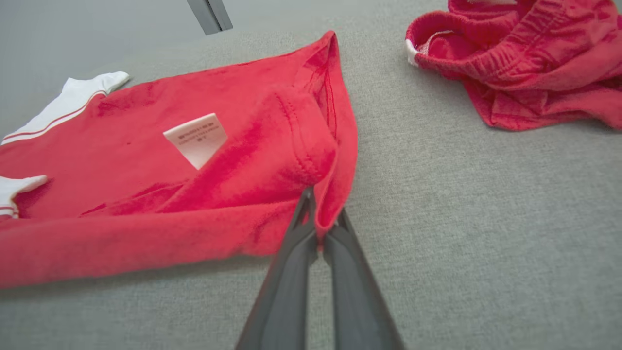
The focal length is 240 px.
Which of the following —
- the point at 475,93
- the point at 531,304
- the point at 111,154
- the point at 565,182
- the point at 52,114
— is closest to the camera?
the point at 531,304

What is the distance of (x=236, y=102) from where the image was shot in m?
0.22

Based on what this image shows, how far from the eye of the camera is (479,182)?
15.3 centimetres

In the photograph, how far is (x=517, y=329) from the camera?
0.382ft

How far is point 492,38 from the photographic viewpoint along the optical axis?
0.16m

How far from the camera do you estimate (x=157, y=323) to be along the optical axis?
147 millimetres

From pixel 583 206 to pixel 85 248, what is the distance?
0.985ft

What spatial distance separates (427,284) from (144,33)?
0.79 m

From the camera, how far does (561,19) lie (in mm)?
132

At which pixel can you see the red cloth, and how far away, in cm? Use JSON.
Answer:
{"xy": [524, 59], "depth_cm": 14.4}

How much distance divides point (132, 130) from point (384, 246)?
256 millimetres

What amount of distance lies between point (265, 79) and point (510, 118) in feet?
0.67

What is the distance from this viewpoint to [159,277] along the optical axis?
0.522 ft

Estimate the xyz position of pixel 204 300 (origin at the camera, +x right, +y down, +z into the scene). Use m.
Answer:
(-0.068, 0.079, 0.149)

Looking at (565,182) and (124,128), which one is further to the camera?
(124,128)

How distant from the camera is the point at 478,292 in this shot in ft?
0.41

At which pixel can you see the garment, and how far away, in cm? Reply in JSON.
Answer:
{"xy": [194, 194], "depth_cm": 14.5}

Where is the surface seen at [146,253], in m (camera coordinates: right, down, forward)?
(-0.099, 0.046, 0.139)

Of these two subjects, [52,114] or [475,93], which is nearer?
[475,93]
